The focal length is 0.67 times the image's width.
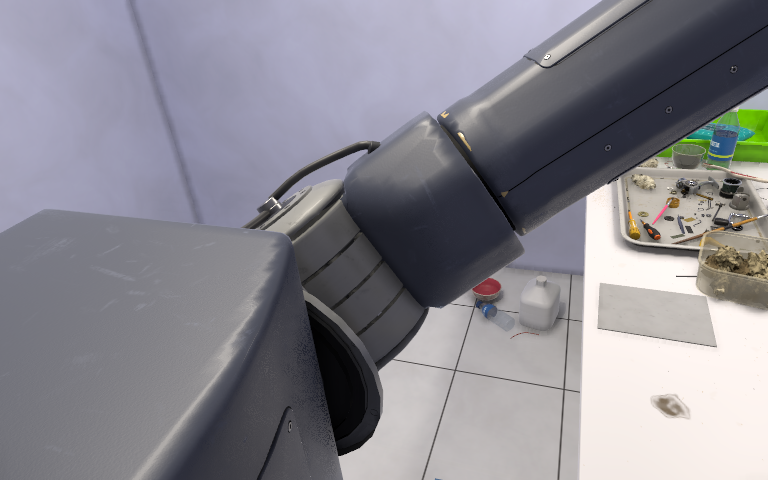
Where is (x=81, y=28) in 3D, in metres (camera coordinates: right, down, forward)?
(-1.309, -0.915, 2.253)

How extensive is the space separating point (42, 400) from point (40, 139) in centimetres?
240.1

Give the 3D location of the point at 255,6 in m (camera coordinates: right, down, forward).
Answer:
(-0.565, -1.026, 2.288)

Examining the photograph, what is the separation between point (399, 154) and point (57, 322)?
196 millimetres

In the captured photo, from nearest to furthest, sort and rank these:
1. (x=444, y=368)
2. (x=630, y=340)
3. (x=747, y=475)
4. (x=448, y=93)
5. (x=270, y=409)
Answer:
(x=270, y=409) → (x=747, y=475) → (x=630, y=340) → (x=444, y=368) → (x=448, y=93)

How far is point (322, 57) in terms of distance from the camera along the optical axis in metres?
2.309

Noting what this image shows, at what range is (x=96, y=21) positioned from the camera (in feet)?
7.608

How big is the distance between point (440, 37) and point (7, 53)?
1662mm

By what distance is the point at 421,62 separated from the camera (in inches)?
85.74

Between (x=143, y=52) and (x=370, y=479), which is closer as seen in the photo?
(x=370, y=479)

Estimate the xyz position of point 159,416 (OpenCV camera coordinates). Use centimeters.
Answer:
(-6.4, 5.0, 14.8)

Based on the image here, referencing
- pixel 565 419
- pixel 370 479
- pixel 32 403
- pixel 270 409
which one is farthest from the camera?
pixel 565 419

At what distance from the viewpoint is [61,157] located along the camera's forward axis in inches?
87.39

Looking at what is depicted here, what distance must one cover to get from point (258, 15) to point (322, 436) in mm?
2375

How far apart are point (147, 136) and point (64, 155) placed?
48.5 cm

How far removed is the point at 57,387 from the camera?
6.39 inches

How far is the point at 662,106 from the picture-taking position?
0.934 feet

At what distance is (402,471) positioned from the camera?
1.658 m

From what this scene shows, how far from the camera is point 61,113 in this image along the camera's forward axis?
86.66 inches

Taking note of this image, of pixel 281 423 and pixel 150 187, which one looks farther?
pixel 150 187

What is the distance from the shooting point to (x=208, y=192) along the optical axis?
2949 millimetres

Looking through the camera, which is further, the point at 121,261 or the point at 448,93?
the point at 448,93

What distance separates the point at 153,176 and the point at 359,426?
2732mm
